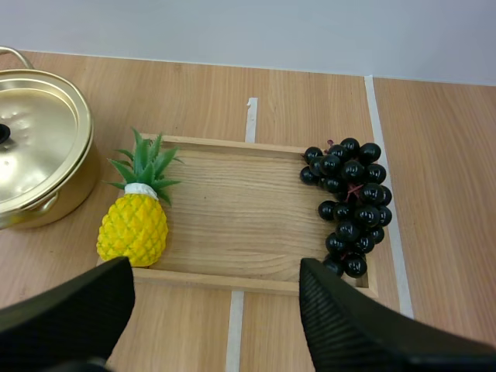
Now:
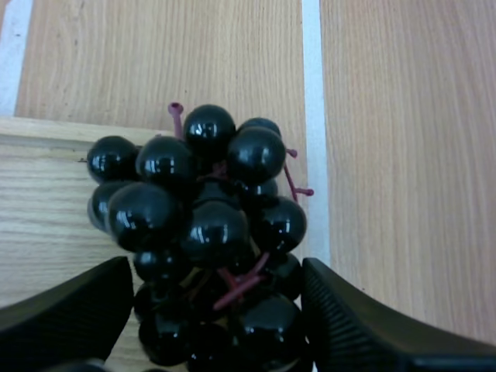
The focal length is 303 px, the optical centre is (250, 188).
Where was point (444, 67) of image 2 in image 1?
[444, 127]
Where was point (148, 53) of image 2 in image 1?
[303, 124]
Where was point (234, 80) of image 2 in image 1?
[341, 134]
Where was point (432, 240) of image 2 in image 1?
[449, 203]
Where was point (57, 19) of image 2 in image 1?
[266, 113]
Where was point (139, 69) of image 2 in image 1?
[300, 130]
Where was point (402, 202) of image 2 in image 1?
[430, 186]
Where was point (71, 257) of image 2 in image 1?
[284, 198]
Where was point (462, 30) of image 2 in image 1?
[451, 110]
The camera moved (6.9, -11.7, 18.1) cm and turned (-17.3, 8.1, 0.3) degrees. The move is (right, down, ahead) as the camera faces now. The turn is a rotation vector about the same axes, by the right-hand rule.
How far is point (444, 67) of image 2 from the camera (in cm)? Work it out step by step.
In image 1: (444, 127)
Lens distortion: small
Corrected for the turn = (444, 127) rotated by (17.3, -8.1, -0.3) degrees = (405, 31)
Shift in x = 405 - 444 = -39 px
Pixels from centre = 405 - 250 = 155 px
Depth = (focal length × move right - pixels from centre × move ahead) / shift = (303 × 6.9 - 155 × 18.1) / (-39) = (2090.7 - 2805.5) / (-39) = -714.8 / (-39) = 18.3 cm
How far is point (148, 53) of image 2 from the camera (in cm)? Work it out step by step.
In image 1: (303, 124)
Lens distortion: small
Corrected for the turn = (303, 124) rotated by (17.3, -8.1, -0.3) degrees = (262, 20)
Shift in x = 262 - 148 = 114 px
Pixels from centre = 262 - 250 = 12 px
Depth = (focal length × move right - pixels from centre × move ahead) / shift = (303 × 6.9 - 12 × 18.1) / 114 = (2090.7 - 217.2) / 114 = 1873.5 / 114 = 16.4 cm
